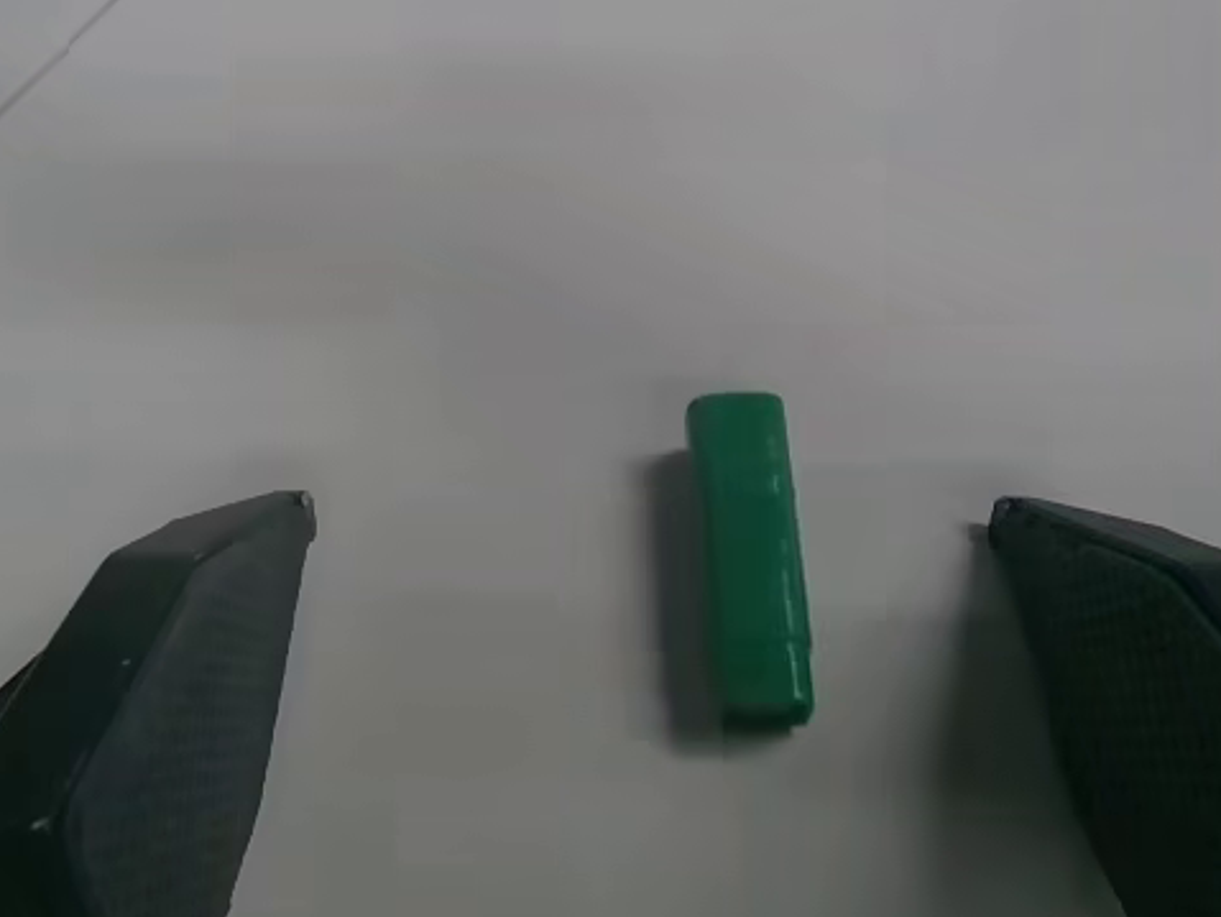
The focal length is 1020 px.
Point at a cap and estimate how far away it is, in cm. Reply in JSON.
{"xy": [747, 560], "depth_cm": 9.2}
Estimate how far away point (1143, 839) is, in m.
0.074
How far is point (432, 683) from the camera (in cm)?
9.6
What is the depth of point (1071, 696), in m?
0.081
